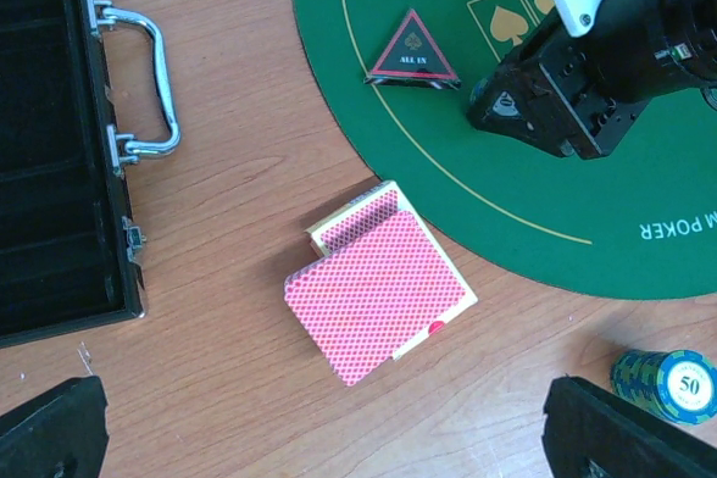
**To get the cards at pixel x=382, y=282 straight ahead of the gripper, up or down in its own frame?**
Down.

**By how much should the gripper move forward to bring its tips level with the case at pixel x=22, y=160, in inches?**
8.4 inches.

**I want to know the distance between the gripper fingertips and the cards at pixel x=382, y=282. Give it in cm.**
18.5 centimetres.

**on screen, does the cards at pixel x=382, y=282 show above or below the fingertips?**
Above.

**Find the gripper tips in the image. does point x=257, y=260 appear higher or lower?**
Higher.

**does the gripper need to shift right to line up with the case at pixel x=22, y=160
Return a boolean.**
False

